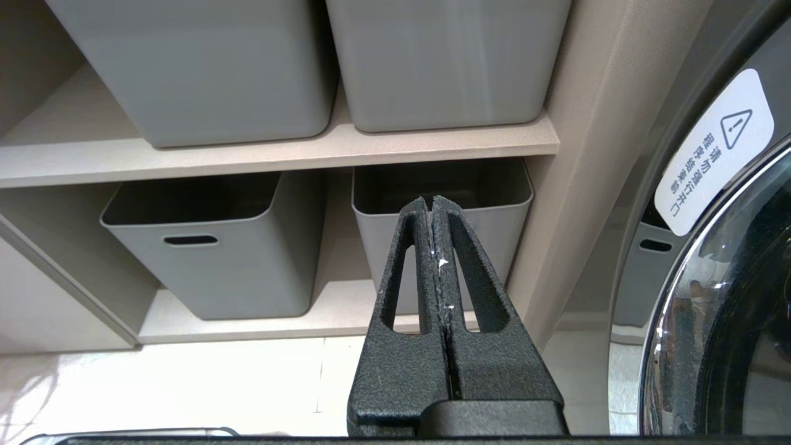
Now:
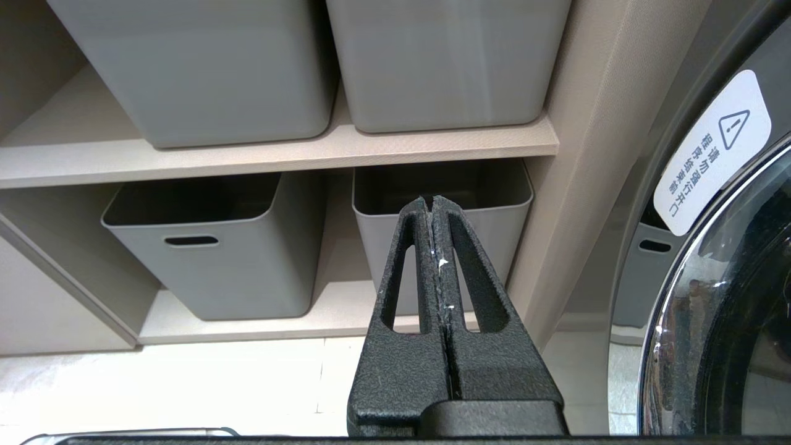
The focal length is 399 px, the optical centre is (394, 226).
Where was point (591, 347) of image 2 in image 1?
[591, 346]
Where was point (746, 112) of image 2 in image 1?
[749, 112]
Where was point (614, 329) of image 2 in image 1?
[615, 328]
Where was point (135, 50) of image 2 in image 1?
[133, 50]
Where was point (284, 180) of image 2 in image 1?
[284, 180]
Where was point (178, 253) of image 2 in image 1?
[178, 252]
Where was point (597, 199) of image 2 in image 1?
[598, 199]
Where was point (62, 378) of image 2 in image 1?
[62, 378]
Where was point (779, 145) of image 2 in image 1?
[782, 145]
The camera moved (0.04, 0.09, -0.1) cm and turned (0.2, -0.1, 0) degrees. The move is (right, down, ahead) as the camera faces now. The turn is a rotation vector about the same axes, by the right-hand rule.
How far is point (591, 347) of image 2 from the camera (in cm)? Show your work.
In image 1: (591, 346)
Lens distortion: small
Without the rotation = (591, 346) rotated by (-0.2, 0.1, 0) degrees = (592, 348)
Disparity in x = 592 - 591 = 1 px, too small to triangulate
Estimated depth ~ 39.8 cm
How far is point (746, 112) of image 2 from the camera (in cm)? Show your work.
In image 1: (749, 112)
Lens distortion: too large to triangulate
Estimated depth ~ 20.1 cm
